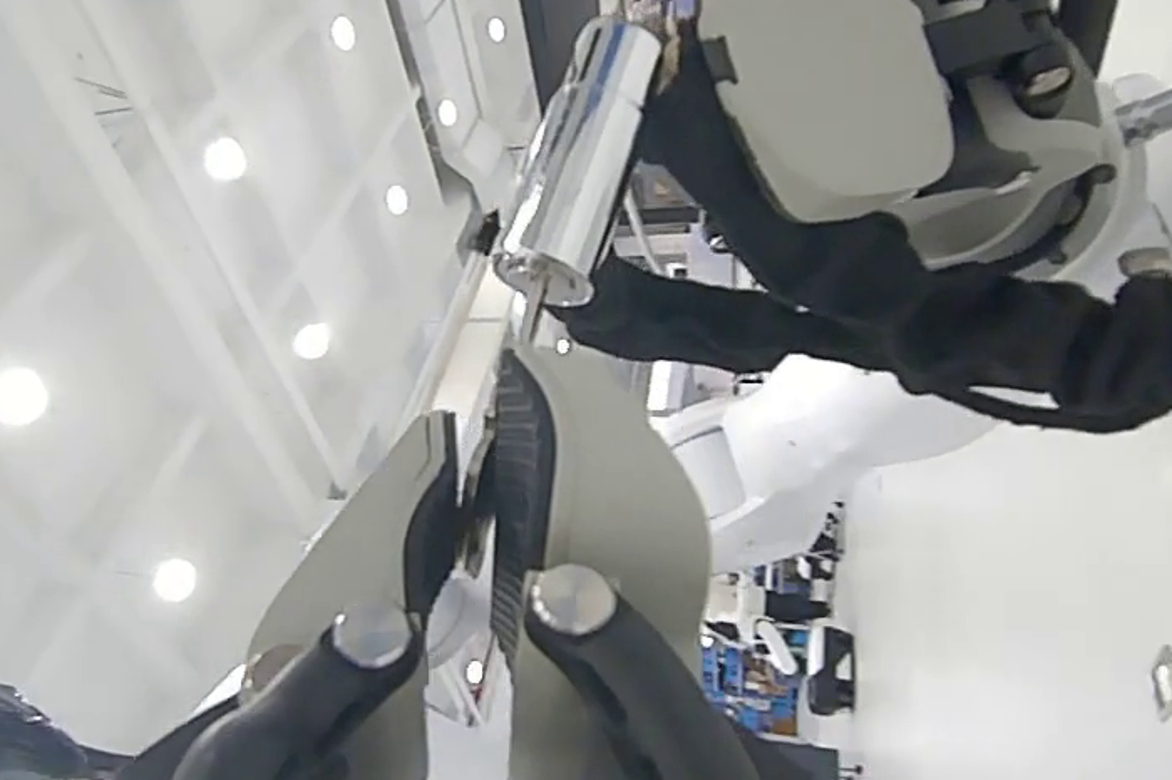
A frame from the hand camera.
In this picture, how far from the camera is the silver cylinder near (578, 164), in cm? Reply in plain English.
The distance from the camera to the silver cylinder near (578, 164) is 12.7 cm.

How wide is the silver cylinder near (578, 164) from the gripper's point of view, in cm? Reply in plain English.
The real width of the silver cylinder near (578, 164) is roughly 1.6 cm.

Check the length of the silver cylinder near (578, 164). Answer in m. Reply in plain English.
Along its longest axis, the silver cylinder near (578, 164) measures 0.050 m.

